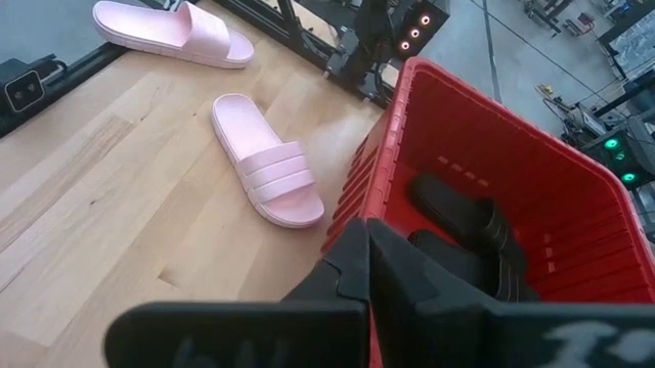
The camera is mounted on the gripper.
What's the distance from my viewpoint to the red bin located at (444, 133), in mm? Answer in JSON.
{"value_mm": 605}
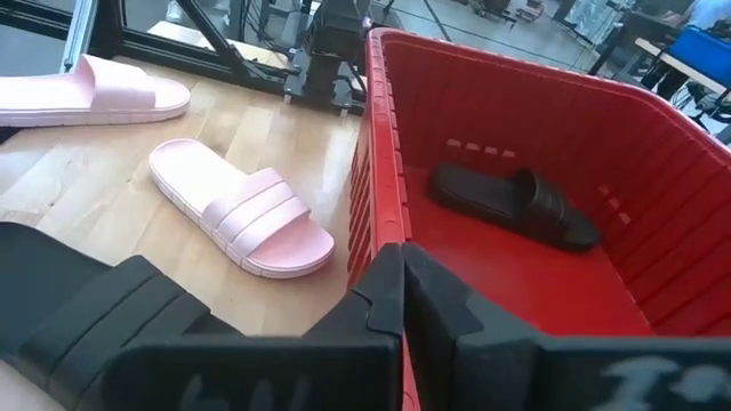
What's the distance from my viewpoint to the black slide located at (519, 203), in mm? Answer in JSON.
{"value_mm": 549}
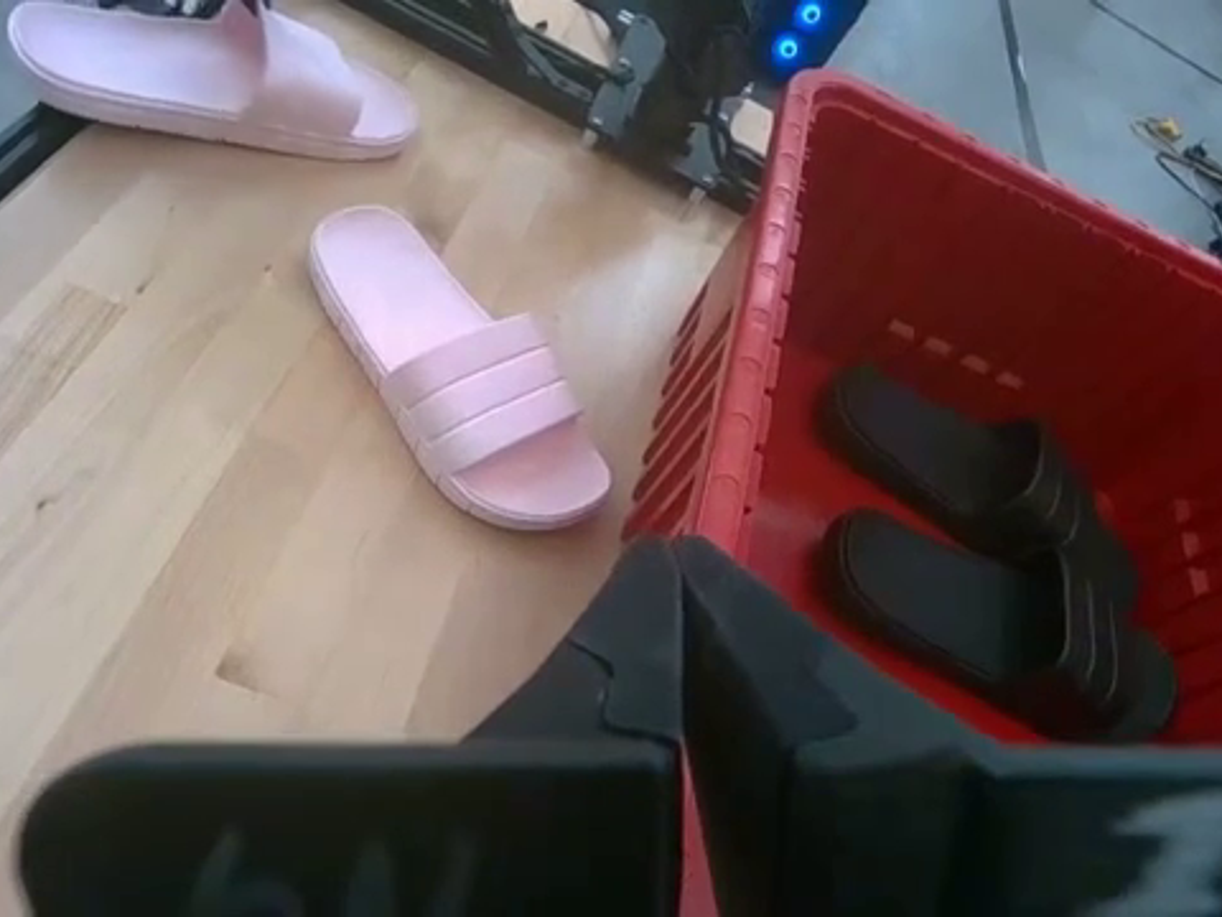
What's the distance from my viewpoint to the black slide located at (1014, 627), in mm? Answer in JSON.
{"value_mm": 541}
